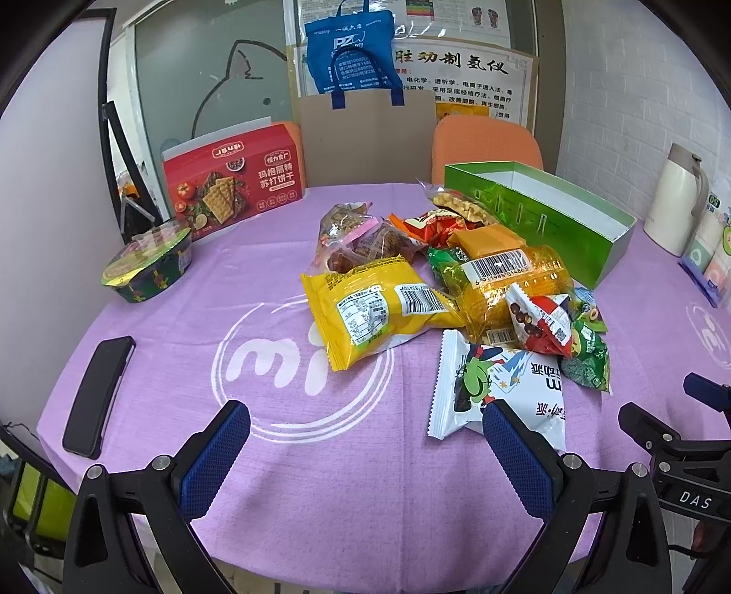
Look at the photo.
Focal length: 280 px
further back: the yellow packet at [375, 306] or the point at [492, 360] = the yellow packet at [375, 306]
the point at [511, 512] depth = 11.8 centimetres
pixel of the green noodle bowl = [146, 260]
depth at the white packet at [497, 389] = 14.5 centimetres
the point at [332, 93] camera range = 62.2 centimetres
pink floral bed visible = NO
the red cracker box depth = 37.5 centimetres
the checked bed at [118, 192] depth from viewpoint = not in frame
